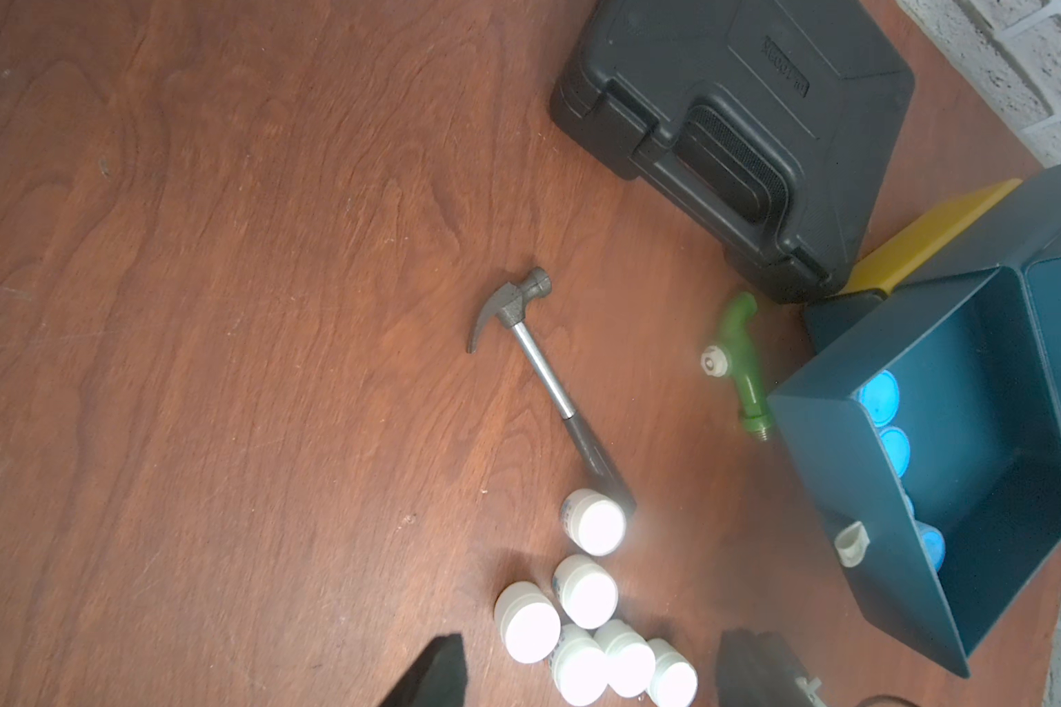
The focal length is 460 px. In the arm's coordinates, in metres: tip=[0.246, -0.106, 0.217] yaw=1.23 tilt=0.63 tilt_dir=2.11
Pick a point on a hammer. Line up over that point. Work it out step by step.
Hammer: at (506, 305)
Where the gripper would land: (453, 471)
Error right in the picture ≈ 0.030 m
Error up in the picture ≈ 0.095 m
Picture right, in the arm's axes = (cos(yaw), sin(yaw)) = (cos(1.23), sin(1.23)) = (0.334, 0.942)
Picture up, in the arm's axes = (-sin(yaw), cos(yaw)) = (-0.942, 0.334)
Move = error right · picture right + error up · picture up = 0.030 · (0.334, 0.942) + 0.095 · (-0.942, 0.334) = (-0.079, 0.060) m
Target = tip + move = (0.246, -0.106) + (-0.079, 0.060) = (0.167, -0.046) m
Distance to move = √((-0.079)² + 0.060²) = 0.099 m
Lined up to begin with (within 0.02 m)? 0.099 ≥ 0.02, so no
